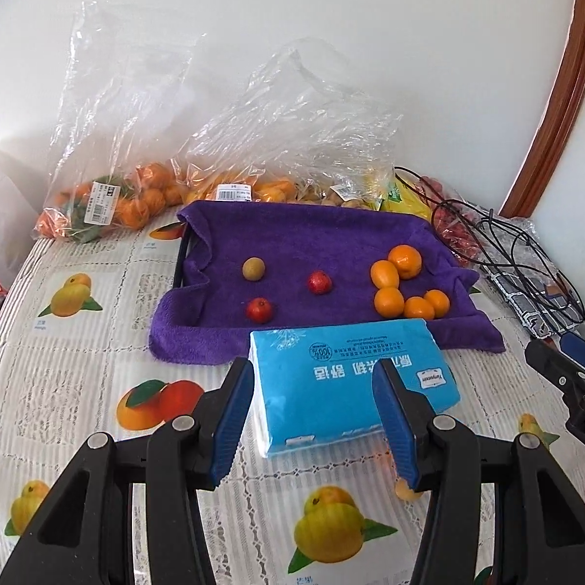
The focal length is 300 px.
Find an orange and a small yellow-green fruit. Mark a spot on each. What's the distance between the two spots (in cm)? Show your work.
Orange: pixel (406, 257), depth ≈ 35.4 cm
Small yellow-green fruit: pixel (327, 535), depth ≈ 16.4 cm
Difference across the image ≈ 24.0 cm
Depth difference = 35.4 - 16.4 = 19.0 cm
Straight-line distance = sqrt(difference across the image^2 + depth difference^2) = sqrt(24.0^2 + 19.0^2) = 30.6 cm
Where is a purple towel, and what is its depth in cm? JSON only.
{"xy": [208, 334], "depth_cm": 23.0}
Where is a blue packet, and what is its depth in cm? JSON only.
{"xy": [314, 385], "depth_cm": 19.2}
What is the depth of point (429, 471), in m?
0.061
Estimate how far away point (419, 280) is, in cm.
37.6
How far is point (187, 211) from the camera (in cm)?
33.6
